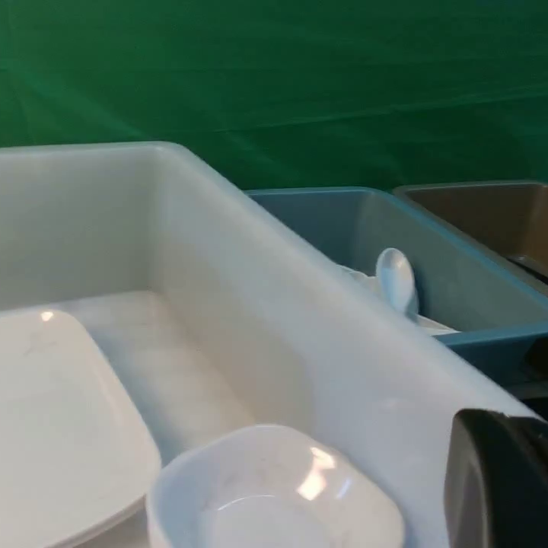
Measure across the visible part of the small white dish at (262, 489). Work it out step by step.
Real size ≈ 12.6 cm
Edges: (153, 486), (375, 486)
Size in the image = 375 − 153 = 222 px
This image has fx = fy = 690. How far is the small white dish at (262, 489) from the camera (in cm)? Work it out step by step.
Depth = focal length × real size / size in the image = 690 × 12.6 / 222 = 39.2 cm
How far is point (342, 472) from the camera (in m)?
0.409
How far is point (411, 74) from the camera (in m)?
0.718
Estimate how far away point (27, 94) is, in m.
0.590
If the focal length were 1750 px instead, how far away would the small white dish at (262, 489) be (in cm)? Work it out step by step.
Depth = focal length × real size / size in the image = 1750 × 12.6 / 222 = 99.3 cm
